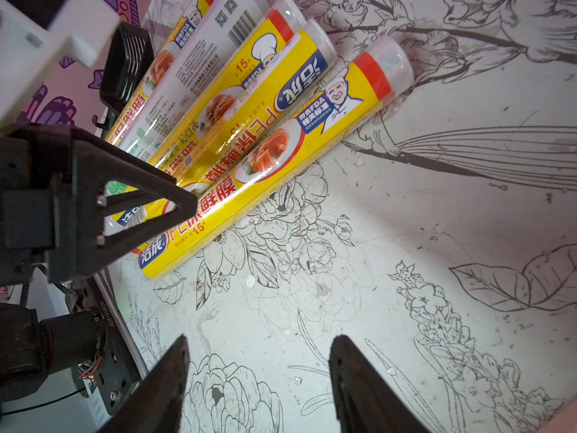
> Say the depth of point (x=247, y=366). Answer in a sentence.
As far as I can tell, point (x=247, y=366) is 9.2 inches from the camera.
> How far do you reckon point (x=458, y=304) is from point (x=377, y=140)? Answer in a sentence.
A straight line from point (x=458, y=304) to point (x=377, y=140) would be 4.8 inches long.
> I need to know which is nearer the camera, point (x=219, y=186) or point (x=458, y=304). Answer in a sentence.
When point (x=219, y=186) and point (x=458, y=304) are compared by distance to the camera, the closer is point (x=458, y=304).
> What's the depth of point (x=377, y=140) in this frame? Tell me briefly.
Measured from the camera, point (x=377, y=140) is 8.1 inches away.
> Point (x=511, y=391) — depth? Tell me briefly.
The camera depth at point (x=511, y=391) is 6.4 inches.
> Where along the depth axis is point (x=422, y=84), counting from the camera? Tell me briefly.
The camera's distance to point (x=422, y=84) comes out to 7.7 inches.
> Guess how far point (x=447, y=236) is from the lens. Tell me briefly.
Along the camera's viewing axis, point (x=447, y=236) is 7.2 inches out.
